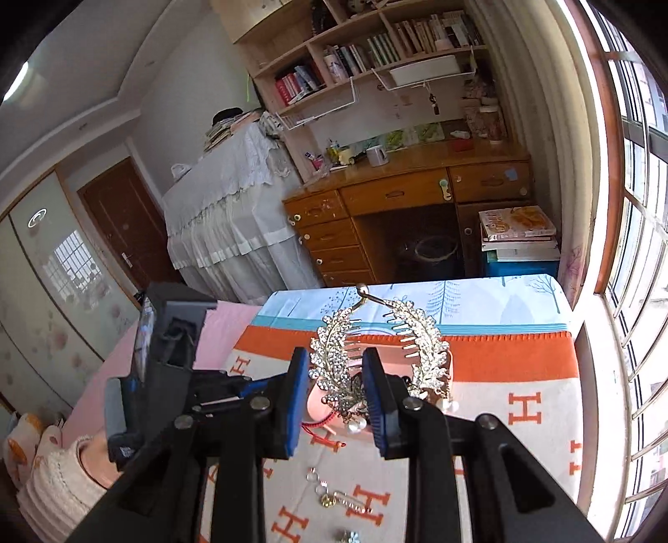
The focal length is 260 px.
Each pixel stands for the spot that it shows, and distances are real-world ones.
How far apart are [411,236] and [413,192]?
491mm

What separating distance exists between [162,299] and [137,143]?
3.531m

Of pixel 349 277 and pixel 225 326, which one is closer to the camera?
pixel 225 326

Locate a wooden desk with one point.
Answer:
(400, 196)

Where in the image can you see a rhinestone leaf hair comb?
(336, 359)

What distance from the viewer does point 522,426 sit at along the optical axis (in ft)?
0.678

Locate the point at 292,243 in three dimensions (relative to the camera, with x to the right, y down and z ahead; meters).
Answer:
(-0.248, -0.260, 1.477)

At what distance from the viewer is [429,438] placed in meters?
0.060

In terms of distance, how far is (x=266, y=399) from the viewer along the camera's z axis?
0.080m

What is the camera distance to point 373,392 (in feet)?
0.297

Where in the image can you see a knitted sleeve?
(71, 472)

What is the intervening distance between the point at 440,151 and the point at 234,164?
1.147 metres

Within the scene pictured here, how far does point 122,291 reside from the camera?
6.323 ft

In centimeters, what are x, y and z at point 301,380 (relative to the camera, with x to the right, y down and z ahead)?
(-1.3, 3.7, 9.6)

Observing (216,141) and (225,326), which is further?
(216,141)

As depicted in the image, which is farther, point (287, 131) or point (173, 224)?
point (173, 224)

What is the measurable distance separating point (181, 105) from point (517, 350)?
2.627m

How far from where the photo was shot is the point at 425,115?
111.1 centimetres

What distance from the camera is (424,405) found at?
0.077 m

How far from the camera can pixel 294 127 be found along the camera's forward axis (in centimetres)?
117.0
